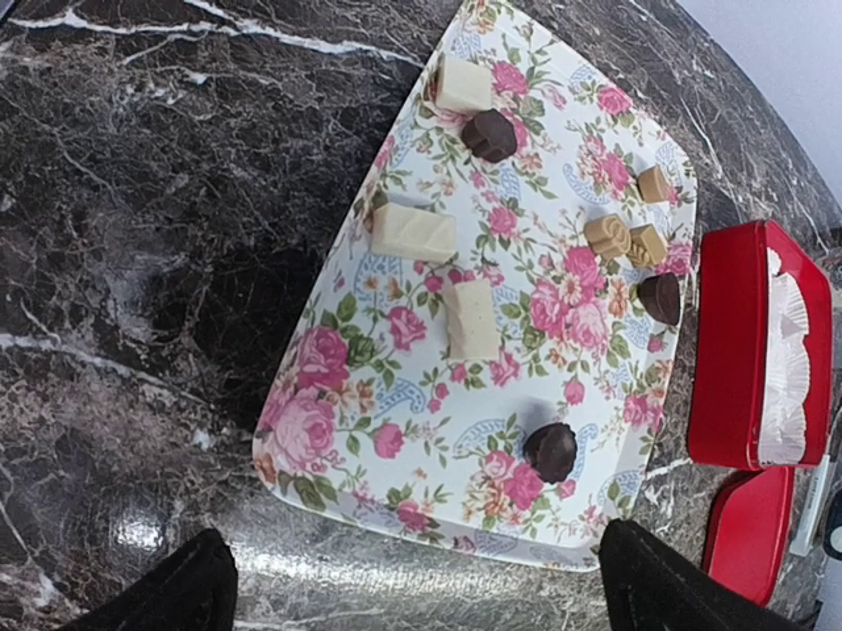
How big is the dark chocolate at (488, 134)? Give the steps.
Physical span: about 2.6 cm
Edge pixels: (472, 118), (510, 156)
Span in the image = sqrt((510 - 472)^2 + (156 - 118)^2) = 54 px
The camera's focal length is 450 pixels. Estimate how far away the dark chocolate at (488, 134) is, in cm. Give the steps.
Distance = focal length * physical span / span in the image = 450 * 2.6 / 54 = 21.7 cm
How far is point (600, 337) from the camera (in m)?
0.242
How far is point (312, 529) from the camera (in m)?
0.179
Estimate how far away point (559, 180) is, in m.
0.242
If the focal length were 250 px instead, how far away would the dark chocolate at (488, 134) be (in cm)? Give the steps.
Distance = focal length * physical span / span in the image = 250 * 2.6 / 54 = 12.0 cm
